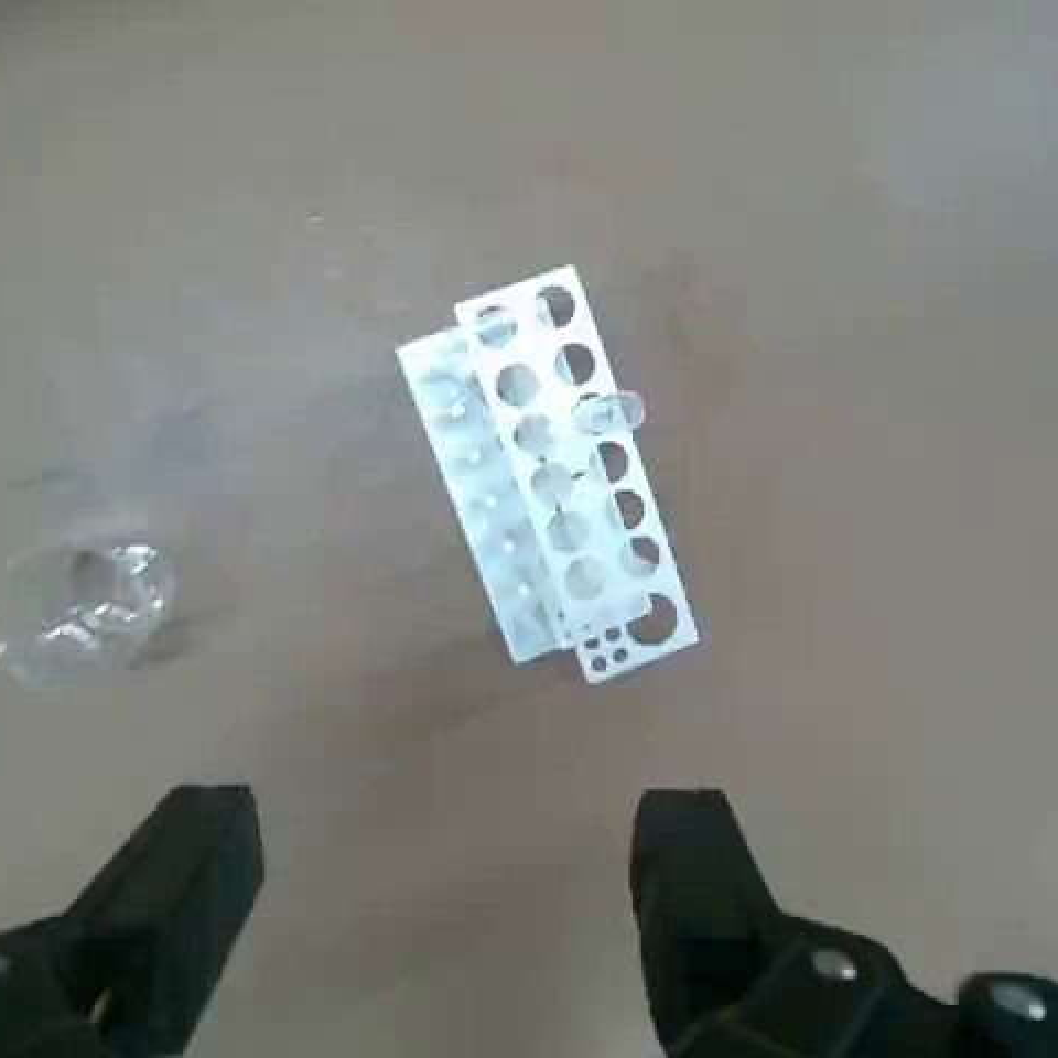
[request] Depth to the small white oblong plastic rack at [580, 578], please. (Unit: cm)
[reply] 47.2 cm, roughly.
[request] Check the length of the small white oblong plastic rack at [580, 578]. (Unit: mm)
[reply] Roughly 219 mm.
